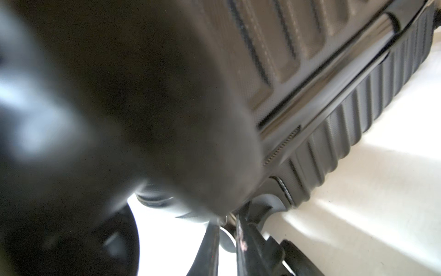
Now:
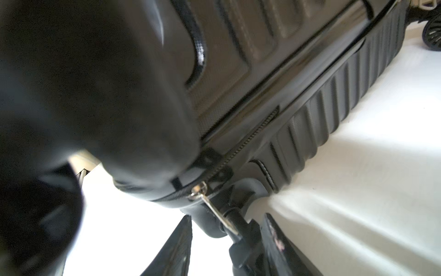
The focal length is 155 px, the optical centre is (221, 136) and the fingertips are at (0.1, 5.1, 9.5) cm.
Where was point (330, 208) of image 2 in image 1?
[348, 222]
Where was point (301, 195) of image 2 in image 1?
[320, 209]
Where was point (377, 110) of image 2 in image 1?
[401, 120]
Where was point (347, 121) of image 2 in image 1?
[370, 132]
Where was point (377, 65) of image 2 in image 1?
[402, 74]
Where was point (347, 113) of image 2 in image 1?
[369, 124]
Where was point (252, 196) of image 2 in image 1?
[269, 210]
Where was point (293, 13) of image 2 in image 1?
[316, 33]
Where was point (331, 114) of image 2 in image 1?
[352, 127]
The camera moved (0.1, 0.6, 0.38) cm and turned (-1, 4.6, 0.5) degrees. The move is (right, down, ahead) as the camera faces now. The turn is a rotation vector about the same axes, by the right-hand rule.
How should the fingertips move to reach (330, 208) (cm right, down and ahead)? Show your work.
Match in image 1: (348, 222)
Lens distortion: small
Without the rotation = (348, 222) rotated by (1, -4.6, -0.5) degrees = (328, 213)
Shift in y = 213 - 208 = 5 px, too small to triangulate
Depth by eye ≈ 13.8 cm
Right of the camera ≈ 9.7 cm
Down from the camera ≈ 6.0 cm
Offset = (right, down, depth) - fingertips = (9.7, 6.0, 13.8) - (0.1, 5.1, 9.5) = (9.6, 0.9, 4.3) cm
If I closed now, would that point be between the fingertips? no
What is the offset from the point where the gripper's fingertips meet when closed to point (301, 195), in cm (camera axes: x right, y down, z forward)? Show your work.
Match in image 1: (320, 209)
Lens distortion: small
Without the rotation = (320, 209) rotated by (1, -4.6, -0.5) degrees = (303, 202)
Shift in y = 202 - 195 = 7 px, too small to triangulate
Depth by eye ≈ 15.7 cm
Right of the camera ≈ 8.1 cm
Down from the camera ≈ 5.6 cm
Offset = (right, down, depth) - fingertips = (8.1, 5.6, 15.7) - (0.1, 5.1, 9.5) = (8.0, 0.5, 6.2) cm
If I closed now, would that point be between the fingertips? no
